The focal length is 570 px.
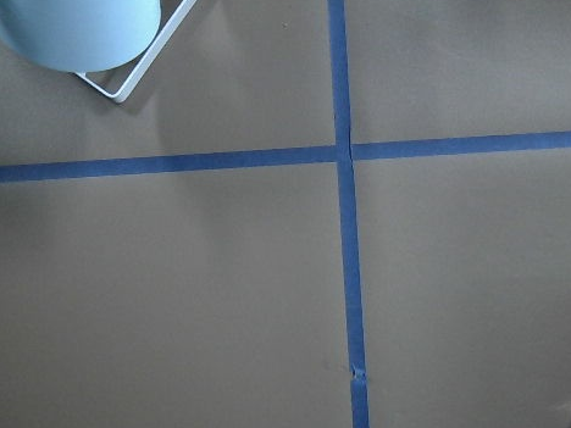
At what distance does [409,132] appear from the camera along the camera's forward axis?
34.5 cm

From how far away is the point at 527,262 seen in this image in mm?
343

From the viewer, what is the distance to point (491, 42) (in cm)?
35.0

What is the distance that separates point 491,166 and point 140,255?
0.710 feet

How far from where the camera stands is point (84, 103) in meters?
0.34

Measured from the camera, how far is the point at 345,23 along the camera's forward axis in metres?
0.35

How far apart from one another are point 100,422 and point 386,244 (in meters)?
0.20

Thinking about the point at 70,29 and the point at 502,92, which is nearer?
the point at 70,29

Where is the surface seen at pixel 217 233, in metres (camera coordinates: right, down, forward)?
(-0.040, 0.012, 0.338)

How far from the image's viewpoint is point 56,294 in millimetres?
333

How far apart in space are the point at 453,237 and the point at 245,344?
0.459ft

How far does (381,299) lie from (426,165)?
85mm

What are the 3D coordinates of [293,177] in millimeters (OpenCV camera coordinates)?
(5, -22, 342)

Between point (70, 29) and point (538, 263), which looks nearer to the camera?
point (70, 29)

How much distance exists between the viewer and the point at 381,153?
0.34 meters

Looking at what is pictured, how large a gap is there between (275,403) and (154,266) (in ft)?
0.36

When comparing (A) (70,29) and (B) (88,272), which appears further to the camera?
(B) (88,272)

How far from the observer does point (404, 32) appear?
348 millimetres

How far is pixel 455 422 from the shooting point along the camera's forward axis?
1.105 ft

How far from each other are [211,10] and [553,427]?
324mm

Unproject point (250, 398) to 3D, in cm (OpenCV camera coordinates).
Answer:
(-2.1, 11.0, 33.3)
